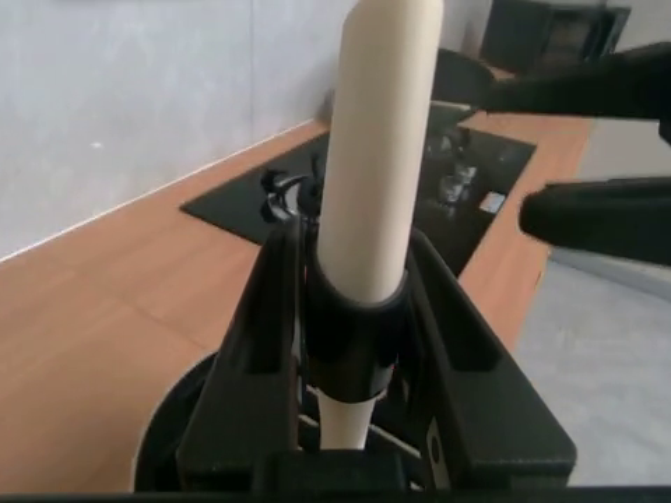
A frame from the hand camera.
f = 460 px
Is pixel x=657, y=432 nearer to the point the photo was taken from than pixel x=46, y=41? True or false? False.
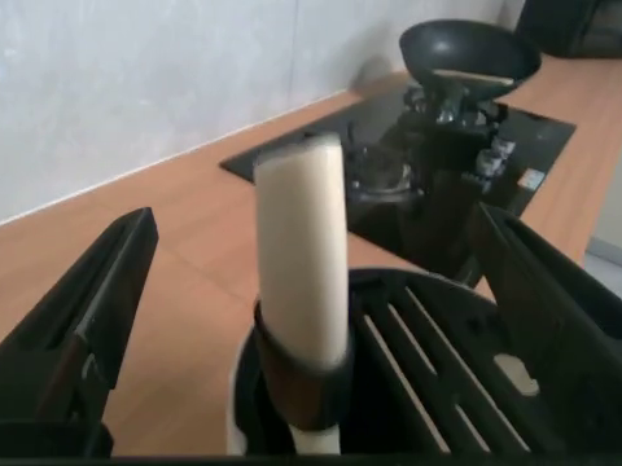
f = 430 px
Is pixel x=205, y=244 nearer to the point the photo was taken from than pixel x=187, y=302? True or false? False.
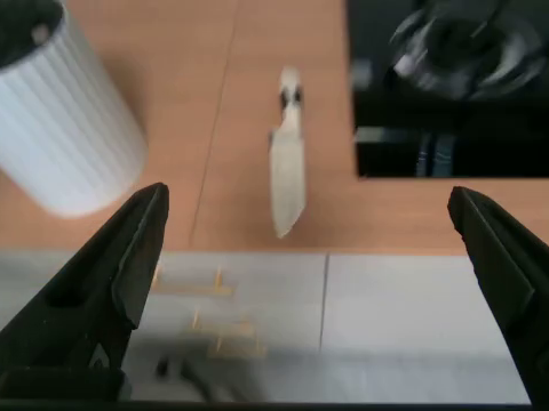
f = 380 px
Is pixel x=111, y=22 nearer to the point the photo was taken from than pixel x=407, y=151? True or false? False.
